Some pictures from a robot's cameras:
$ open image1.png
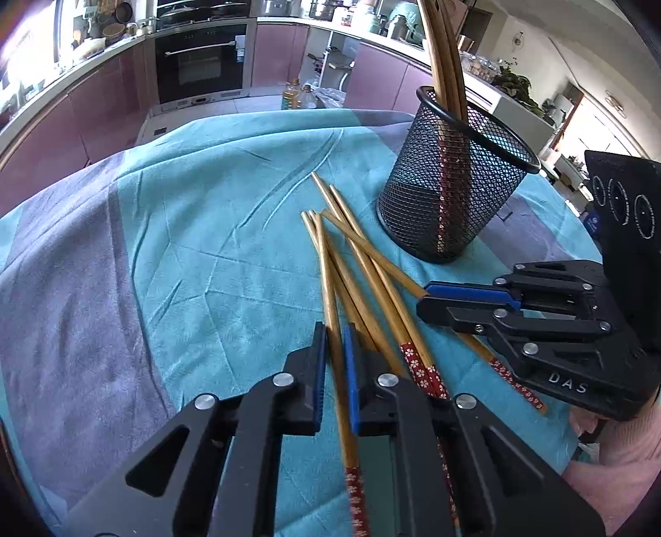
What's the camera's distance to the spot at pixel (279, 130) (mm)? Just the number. 215
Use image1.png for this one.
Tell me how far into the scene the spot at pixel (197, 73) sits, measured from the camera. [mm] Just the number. 1430
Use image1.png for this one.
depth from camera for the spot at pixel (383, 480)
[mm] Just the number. 91
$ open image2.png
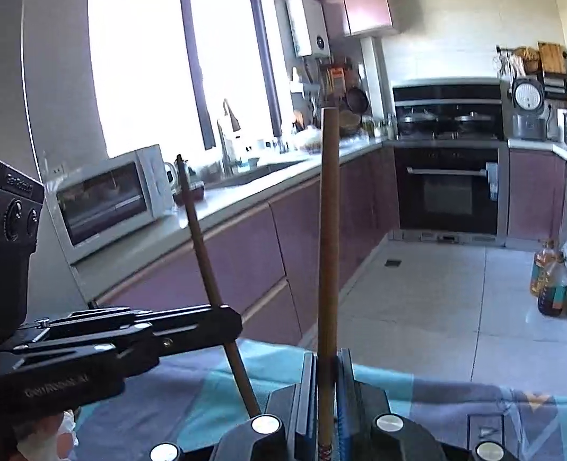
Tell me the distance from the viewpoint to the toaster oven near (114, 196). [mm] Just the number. 905
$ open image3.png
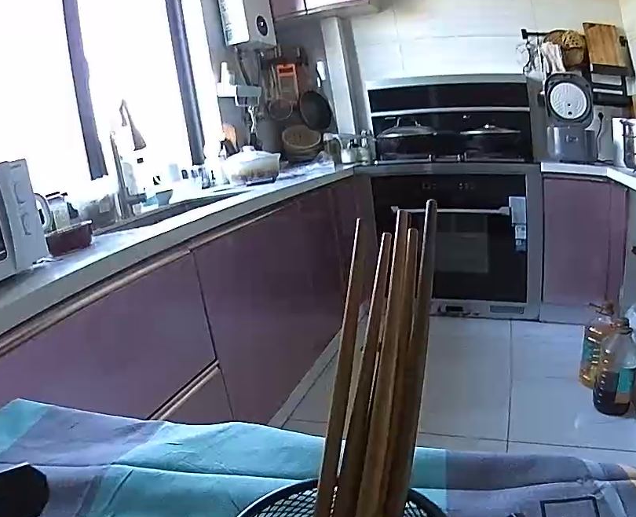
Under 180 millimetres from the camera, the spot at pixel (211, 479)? no
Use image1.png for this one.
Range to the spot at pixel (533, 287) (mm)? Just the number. 117
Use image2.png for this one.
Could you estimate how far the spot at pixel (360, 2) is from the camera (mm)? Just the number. 2183
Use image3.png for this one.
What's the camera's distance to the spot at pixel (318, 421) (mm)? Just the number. 1653
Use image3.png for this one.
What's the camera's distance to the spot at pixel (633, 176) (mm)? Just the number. 1538
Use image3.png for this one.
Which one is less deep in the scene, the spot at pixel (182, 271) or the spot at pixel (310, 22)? spot at pixel (182, 271)
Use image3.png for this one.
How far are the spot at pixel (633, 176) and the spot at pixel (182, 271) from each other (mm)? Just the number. 1607
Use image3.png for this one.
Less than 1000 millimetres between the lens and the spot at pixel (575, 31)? no
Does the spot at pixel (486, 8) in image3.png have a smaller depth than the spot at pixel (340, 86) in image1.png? no
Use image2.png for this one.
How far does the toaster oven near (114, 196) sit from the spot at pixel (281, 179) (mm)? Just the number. 657
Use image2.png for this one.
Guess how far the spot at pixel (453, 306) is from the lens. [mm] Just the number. 1545
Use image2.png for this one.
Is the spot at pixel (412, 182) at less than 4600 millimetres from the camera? yes
